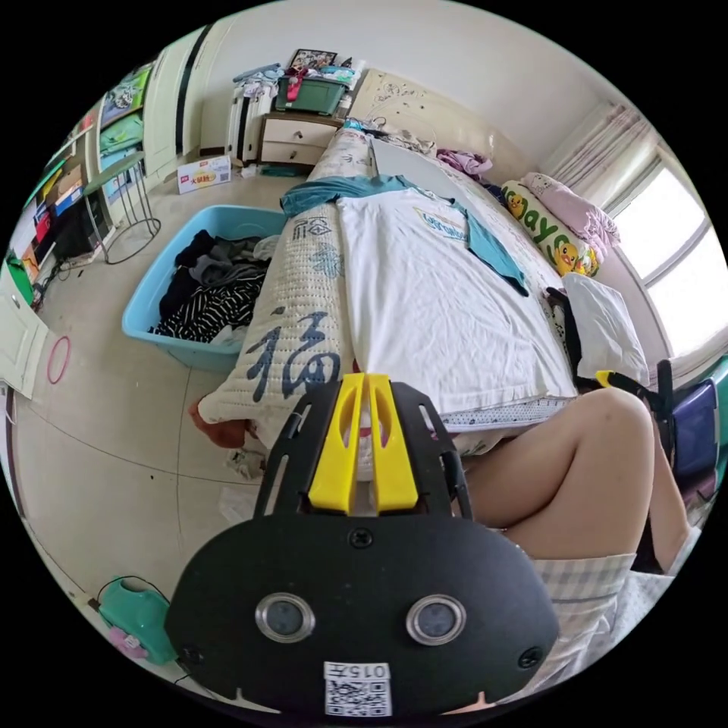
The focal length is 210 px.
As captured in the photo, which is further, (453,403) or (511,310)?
(511,310)

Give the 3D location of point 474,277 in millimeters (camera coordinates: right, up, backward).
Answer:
(200, 173, -342)

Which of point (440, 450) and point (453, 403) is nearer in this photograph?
point (440, 450)

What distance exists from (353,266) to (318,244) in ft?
0.24

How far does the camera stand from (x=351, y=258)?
0.26 metres

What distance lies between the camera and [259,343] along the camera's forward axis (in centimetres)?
19.9

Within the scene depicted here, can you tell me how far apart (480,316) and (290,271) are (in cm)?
27.8

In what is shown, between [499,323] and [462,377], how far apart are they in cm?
15.8

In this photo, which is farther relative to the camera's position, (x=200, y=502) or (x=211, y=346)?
(x=200, y=502)

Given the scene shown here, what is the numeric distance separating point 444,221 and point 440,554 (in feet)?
1.90

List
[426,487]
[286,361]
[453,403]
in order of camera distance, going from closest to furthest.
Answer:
[426,487], [286,361], [453,403]

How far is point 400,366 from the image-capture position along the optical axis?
0.22m

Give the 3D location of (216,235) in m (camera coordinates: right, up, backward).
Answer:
(-0.538, 0.487, -0.553)

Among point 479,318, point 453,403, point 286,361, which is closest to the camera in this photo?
point 286,361

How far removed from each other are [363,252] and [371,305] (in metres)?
0.10

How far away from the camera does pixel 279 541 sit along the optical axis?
1.69 inches

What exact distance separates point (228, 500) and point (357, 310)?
2.083 ft

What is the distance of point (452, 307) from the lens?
0.889 feet

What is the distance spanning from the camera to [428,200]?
453 mm

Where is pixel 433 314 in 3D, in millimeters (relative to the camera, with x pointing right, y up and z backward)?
(86, 73, -258)

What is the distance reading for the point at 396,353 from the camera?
0.22 metres

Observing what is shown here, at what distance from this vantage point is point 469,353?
24.7 centimetres

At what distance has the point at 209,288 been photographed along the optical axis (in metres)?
0.47
